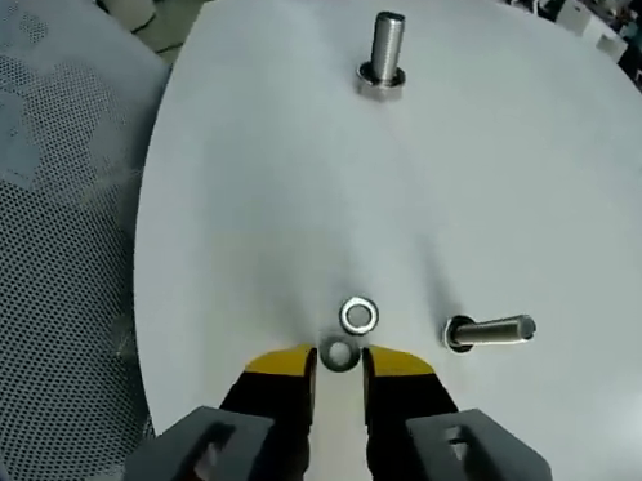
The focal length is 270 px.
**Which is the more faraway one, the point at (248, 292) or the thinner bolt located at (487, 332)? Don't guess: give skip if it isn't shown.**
point at (248, 292)

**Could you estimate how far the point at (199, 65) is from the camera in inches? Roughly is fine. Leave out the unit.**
8

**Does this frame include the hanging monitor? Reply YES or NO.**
NO

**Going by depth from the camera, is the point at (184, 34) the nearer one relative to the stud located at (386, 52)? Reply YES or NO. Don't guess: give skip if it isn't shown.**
NO

